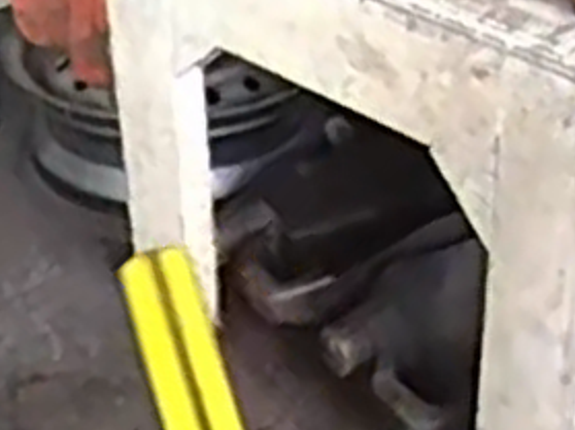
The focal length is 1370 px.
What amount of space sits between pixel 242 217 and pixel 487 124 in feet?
1.379

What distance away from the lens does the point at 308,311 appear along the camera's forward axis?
1175 mm

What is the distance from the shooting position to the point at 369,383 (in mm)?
1113

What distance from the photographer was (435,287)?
1191 millimetres

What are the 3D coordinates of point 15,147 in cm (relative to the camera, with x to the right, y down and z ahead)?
(-29.5, -7.4, 148.7)

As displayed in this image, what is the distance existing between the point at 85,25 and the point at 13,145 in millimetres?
211

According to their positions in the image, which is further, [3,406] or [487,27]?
[3,406]

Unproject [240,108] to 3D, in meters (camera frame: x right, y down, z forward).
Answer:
(-0.047, -0.106, 1.355)

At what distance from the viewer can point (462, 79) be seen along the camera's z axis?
2.811 feet

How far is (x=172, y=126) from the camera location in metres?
1.139

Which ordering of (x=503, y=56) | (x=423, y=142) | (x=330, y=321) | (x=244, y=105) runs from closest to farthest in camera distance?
(x=503, y=56) → (x=423, y=142) → (x=330, y=321) → (x=244, y=105)

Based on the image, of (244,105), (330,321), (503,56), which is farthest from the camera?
(244,105)

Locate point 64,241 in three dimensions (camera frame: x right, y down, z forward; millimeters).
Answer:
(-219, 26, 1351)

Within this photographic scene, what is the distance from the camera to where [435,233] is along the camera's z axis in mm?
1221

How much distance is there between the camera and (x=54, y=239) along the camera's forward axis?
1.359 metres

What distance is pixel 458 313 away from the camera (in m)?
1.174

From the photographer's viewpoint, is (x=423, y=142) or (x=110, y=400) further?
(x=110, y=400)

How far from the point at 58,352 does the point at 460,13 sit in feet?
1.822

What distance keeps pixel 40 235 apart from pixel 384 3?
23.48 inches

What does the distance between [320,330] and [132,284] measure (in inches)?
36.42

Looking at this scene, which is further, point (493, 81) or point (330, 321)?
point (330, 321)

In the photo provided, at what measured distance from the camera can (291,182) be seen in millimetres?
1297
